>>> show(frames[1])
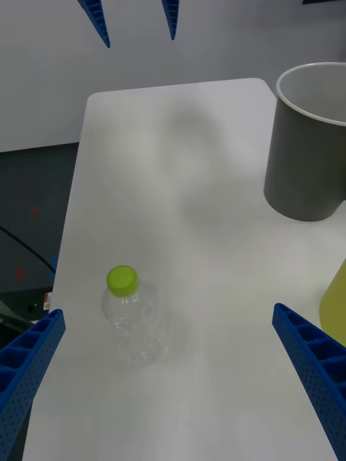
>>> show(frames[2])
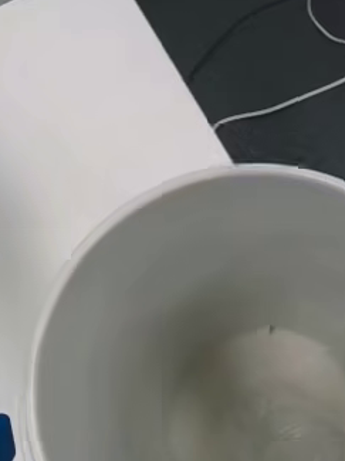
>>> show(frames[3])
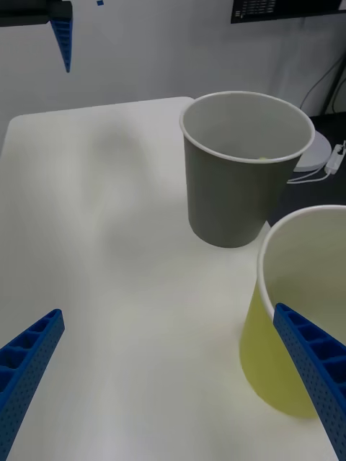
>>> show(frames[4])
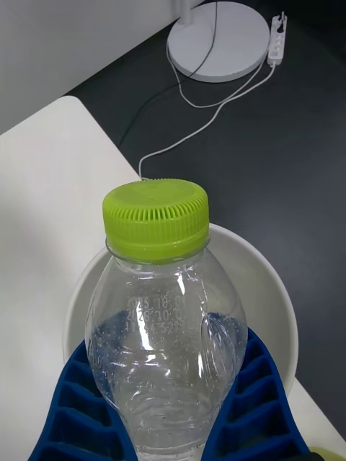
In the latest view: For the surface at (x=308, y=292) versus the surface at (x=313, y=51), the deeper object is the surface at (x=313, y=51).
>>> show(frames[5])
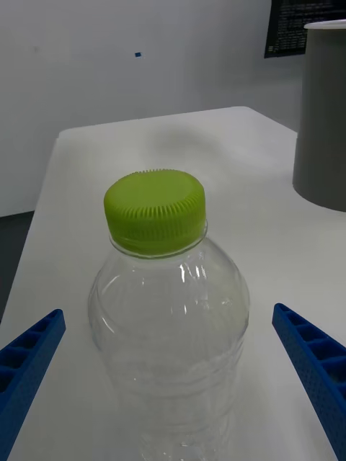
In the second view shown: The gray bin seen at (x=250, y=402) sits 45.0 cm from the camera.
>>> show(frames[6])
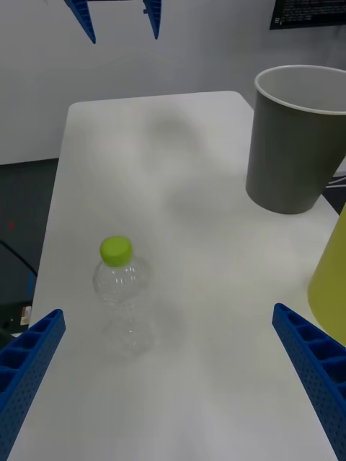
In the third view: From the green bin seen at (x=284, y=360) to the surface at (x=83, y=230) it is 45.7 cm.
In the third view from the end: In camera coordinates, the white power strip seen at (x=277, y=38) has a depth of 152.2 cm.
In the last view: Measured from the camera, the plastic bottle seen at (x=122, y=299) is 28.9 cm away.
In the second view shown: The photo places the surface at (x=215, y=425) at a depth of 44.6 cm.
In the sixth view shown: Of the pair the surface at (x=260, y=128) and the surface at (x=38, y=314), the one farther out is the surface at (x=260, y=128).
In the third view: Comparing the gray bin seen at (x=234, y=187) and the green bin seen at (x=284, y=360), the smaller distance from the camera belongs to the green bin.
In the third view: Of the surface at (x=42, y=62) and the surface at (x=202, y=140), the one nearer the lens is the surface at (x=202, y=140).
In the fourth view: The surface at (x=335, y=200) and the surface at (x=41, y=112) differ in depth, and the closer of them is the surface at (x=41, y=112).
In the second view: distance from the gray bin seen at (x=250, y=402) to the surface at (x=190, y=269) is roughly 15.5 cm
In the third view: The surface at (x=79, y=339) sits 45.0 cm from the camera.
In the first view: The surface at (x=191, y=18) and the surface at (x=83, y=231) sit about 150.5 cm from each other.
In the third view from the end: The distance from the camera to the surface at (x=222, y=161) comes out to 137.8 cm.
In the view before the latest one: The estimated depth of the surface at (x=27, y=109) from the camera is 150.0 cm.
